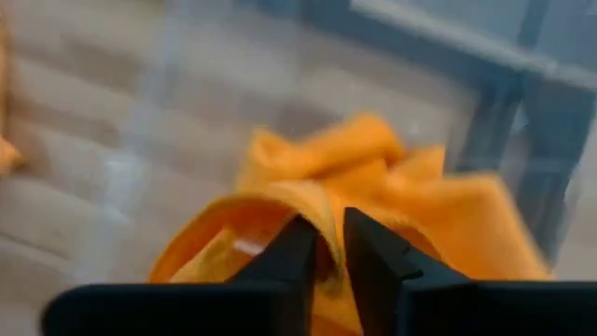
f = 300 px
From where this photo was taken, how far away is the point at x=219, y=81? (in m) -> about 0.237 metres
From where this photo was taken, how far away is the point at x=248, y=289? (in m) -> about 0.035 metres
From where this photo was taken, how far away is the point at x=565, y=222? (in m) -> about 0.244 metres
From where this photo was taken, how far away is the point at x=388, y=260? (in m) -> about 0.067 metres
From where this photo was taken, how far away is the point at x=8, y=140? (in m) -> about 0.229 metres
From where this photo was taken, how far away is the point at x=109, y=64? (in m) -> about 0.234 metres
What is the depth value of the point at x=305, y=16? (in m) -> about 0.236 metres
